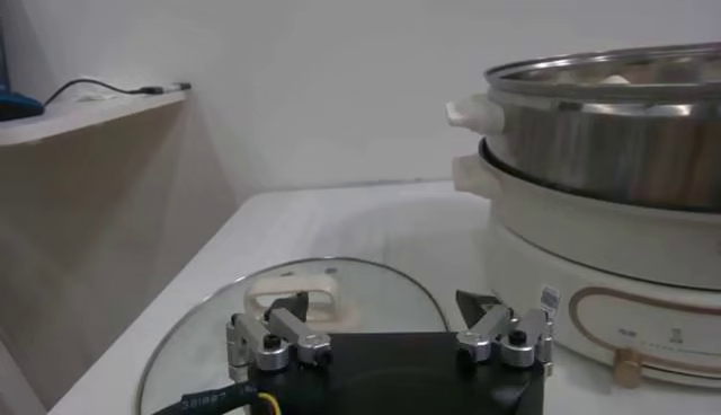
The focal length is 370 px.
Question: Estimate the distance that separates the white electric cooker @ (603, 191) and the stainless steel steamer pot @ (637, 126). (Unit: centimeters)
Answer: about 4.5 cm

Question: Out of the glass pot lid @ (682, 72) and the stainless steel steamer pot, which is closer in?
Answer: the stainless steel steamer pot

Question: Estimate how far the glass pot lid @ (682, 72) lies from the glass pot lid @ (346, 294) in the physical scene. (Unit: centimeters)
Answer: about 43.1 cm

